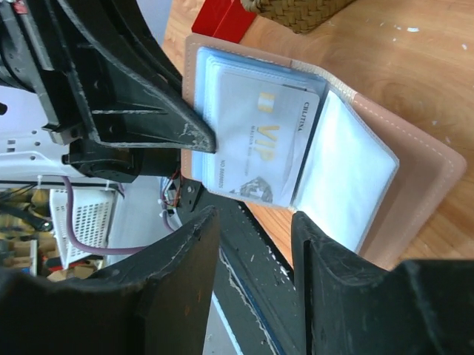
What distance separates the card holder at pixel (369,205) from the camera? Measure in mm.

Close to 141 millimeters.

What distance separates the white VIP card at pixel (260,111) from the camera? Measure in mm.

Close to 175 millimeters.

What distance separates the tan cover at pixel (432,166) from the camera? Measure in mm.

Close to 131 millimeters.

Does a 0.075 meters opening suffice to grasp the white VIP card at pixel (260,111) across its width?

yes

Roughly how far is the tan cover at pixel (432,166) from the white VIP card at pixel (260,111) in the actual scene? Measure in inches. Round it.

Best guess: 4 inches.

